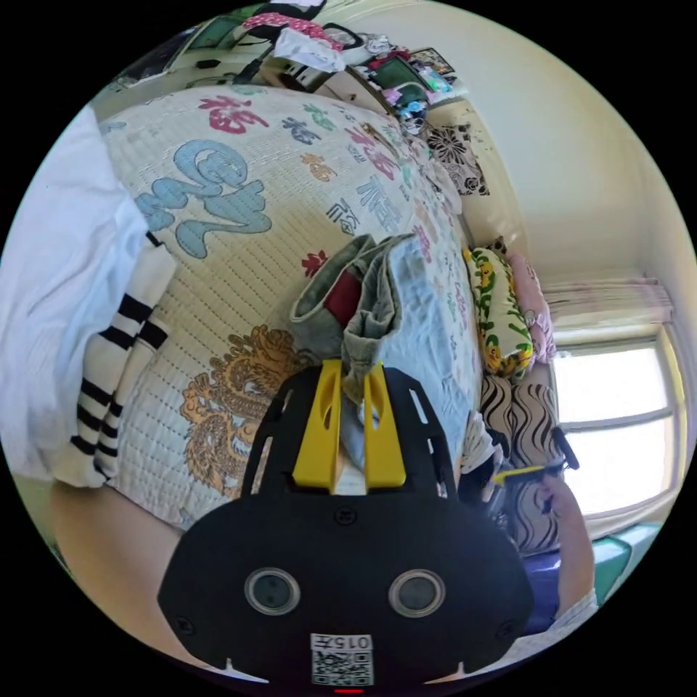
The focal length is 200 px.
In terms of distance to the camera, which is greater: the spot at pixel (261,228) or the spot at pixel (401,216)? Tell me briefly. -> The spot at pixel (401,216) lies farther out.
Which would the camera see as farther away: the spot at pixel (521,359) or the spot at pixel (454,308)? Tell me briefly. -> The farther one is the spot at pixel (521,359).
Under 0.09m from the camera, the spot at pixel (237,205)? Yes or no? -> No
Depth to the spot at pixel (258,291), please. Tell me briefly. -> About 0.193m from the camera.
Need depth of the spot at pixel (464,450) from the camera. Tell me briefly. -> About 0.757m from the camera.
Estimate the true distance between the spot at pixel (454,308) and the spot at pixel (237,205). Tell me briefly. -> About 0.761m.
